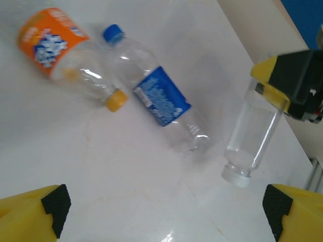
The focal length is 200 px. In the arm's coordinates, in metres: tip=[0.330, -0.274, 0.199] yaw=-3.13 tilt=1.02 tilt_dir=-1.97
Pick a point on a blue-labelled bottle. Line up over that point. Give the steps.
Blue-labelled bottle: at (163, 95)
Spot straight below the gripper: (81, 207)
Offset right in the picture ≈ 0.078 m
Offset up in the picture ≈ 0.149 m
Picture right, in the arm's axes = (cos(yaw), sin(yaw)) = (cos(-3.13), sin(-3.13)) = (-1.000, -0.012)
Picture up, in the arm's axes = (-sin(yaw), cos(yaw)) = (0.012, -1.000)
Move = offset right × picture right + offset up × picture up = 0.078 × (-1.000, -0.012) + 0.149 × (0.012, -1.000) = (-0.076, -0.150) m
New position = tip + move = (0.330, -0.274) + (-0.076, -0.150) = (0.254, -0.424) m
Length of the move = √((-0.076)² + (-0.150)²) = 0.168 m
Lined up before moving (within 0.02 m)? 0.168 ≥ 0.02, so no
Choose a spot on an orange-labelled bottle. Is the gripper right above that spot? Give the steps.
Orange-labelled bottle: at (55, 45)
Spot straight below the gripper: (81, 207)
Offset right in the picture ≈ -0.068 m
Offset up in the picture ≈ 0.160 m
Picture right, in the arm's axes = (cos(yaw), sin(yaw)) = (cos(-3.13), sin(-3.13)) = (-1.000, -0.012)
Picture up, in the arm's axes = (-sin(yaw), cos(yaw)) = (0.012, -1.000)
Move = offset right × picture right + offset up × picture up = -0.068 × (-1.000, -0.012) + 0.160 × (0.012, -1.000) = (0.070, -0.159) m
New position = tip + move = (0.330, -0.274) + (0.070, -0.159) = (0.400, -0.433) m
Length of the move = √(0.070² + (-0.159)²) = 0.174 m
Lined up (within 0.02 m)? 0.174 ≥ 0.02, so no
